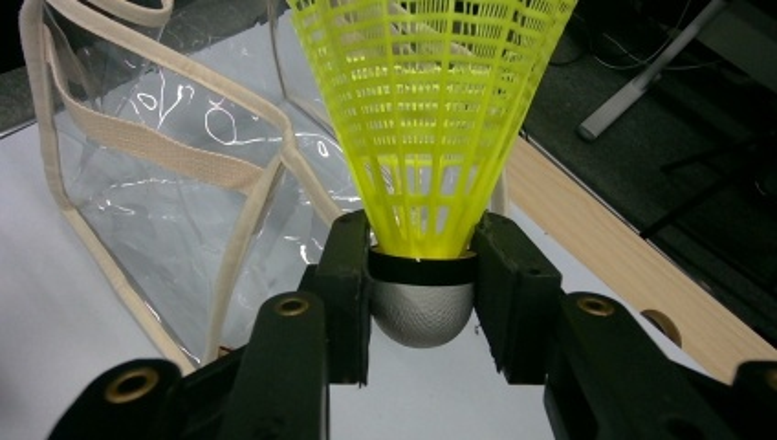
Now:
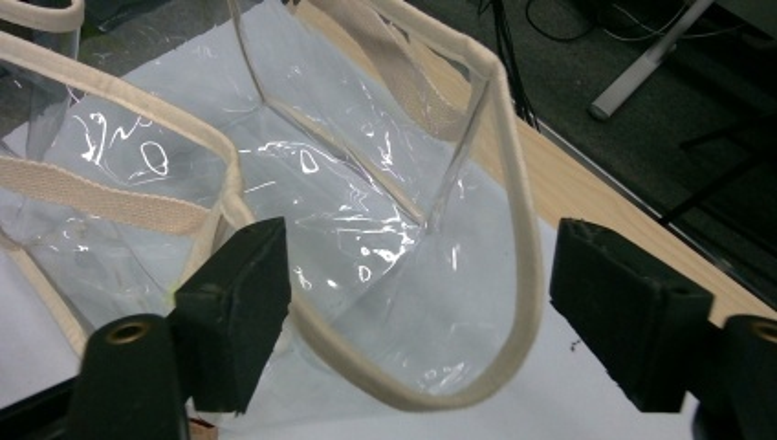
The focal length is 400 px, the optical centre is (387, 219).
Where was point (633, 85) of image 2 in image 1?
[619, 109]
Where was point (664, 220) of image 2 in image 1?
[643, 236]
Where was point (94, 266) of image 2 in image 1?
[135, 227]
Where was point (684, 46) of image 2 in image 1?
[668, 77]
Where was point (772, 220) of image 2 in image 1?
[742, 243]
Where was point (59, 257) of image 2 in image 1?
[106, 215]
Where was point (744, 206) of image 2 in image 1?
[718, 228]
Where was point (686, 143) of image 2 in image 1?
[666, 167]
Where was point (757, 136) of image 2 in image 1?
[731, 164]
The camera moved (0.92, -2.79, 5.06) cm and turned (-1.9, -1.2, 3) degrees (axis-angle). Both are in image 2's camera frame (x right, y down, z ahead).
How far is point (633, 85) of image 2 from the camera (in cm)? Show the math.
Same point in image 1: (619, 109)
Lens distortion: small
Corrected for the turn = (619, 109) rotated by (1.9, 1.2, -3) degrees = (626, 81)
Disparity in x = 626 - 633 = -7 px, too small to triangulate
Estimated depth ≈ 127.8 cm
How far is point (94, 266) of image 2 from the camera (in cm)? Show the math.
Same point in image 1: (135, 227)
Lens distortion: small
Corrected for the turn = (135, 227) rotated by (1.9, 1.2, -3) degrees = (147, 227)
Disparity in x = 147 - 94 = 53 px
Pixels from centre = 147 - 387 = -240 px
Depth = (focal length × move right - pixels from centre × move ahead) / disparity = (400 × 0.92 - (-240) × 5.06) / 53 = (368 - (-1214.4)) / 53 = 1582.4 / 53 = 29.9 cm
